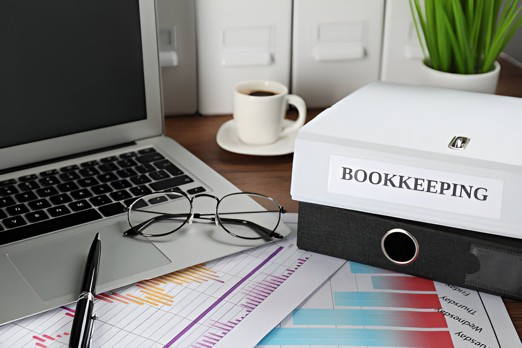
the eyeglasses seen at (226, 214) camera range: 75.7 cm
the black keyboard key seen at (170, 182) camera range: 80.6 cm
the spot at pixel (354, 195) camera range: 67.9 cm
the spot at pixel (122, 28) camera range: 83.4 cm
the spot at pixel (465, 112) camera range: 72.8 cm
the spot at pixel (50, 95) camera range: 80.7 cm
